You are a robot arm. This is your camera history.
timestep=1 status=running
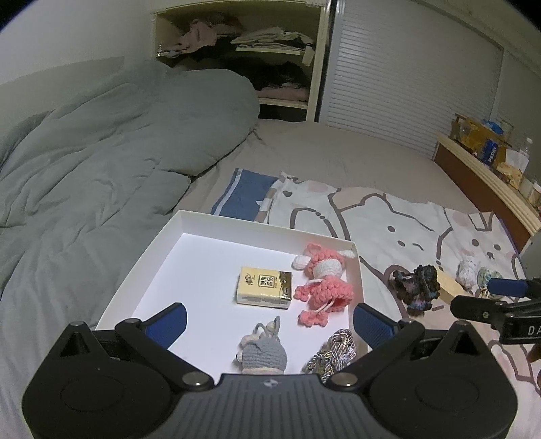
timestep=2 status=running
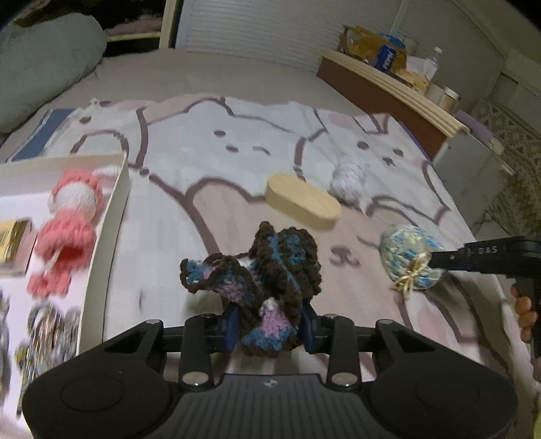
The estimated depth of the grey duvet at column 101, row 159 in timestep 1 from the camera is 15.1 inches.
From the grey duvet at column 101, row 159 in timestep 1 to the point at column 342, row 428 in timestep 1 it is 20.7 inches.
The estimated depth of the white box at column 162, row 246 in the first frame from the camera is 14.8 inches.
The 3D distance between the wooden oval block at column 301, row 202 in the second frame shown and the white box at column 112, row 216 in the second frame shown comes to 7.3 inches.
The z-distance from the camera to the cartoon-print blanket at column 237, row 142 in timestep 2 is 13.5 inches.
